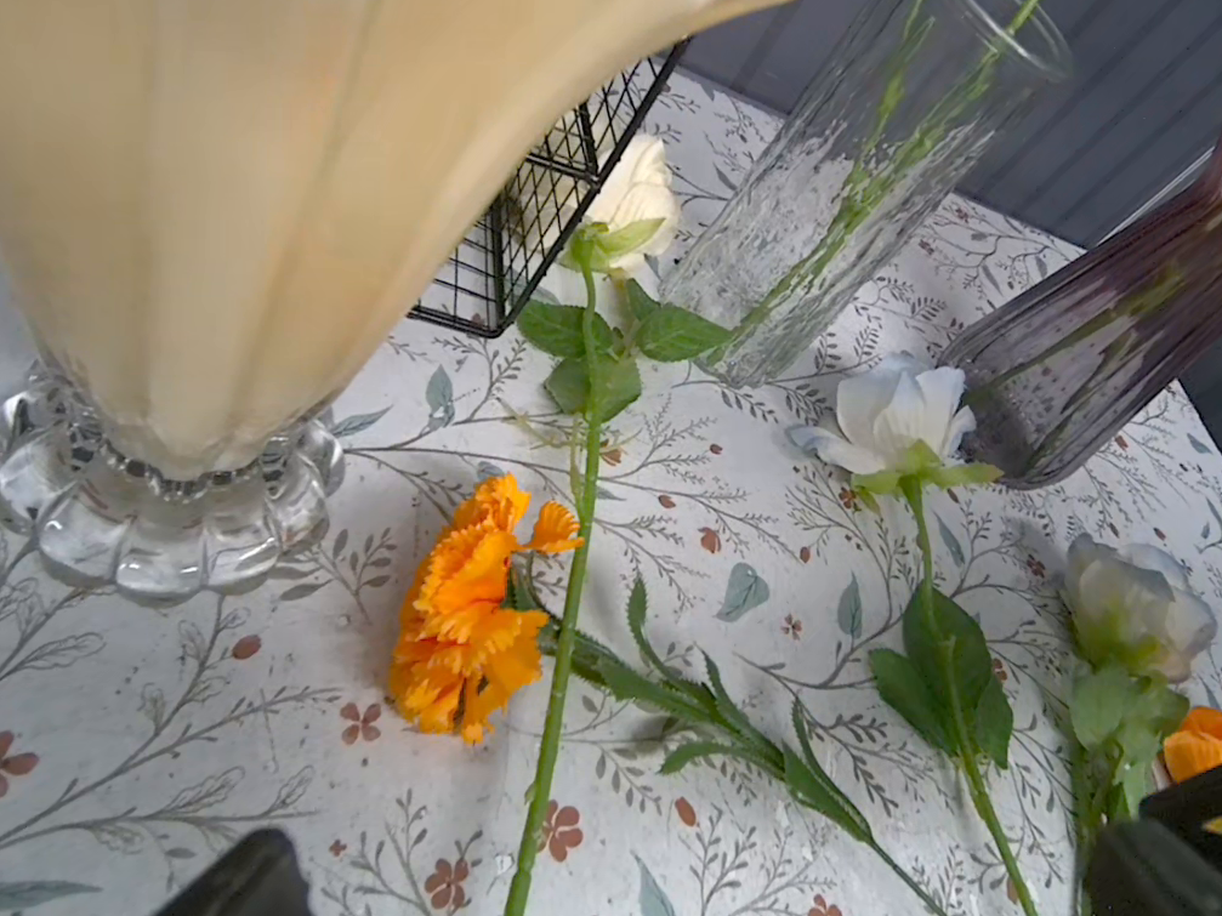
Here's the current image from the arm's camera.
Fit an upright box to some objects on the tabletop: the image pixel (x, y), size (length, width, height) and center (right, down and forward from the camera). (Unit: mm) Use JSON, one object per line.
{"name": "orange flower", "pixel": [461, 653], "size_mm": [57, 38, 51], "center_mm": [-43, 42, 258]}

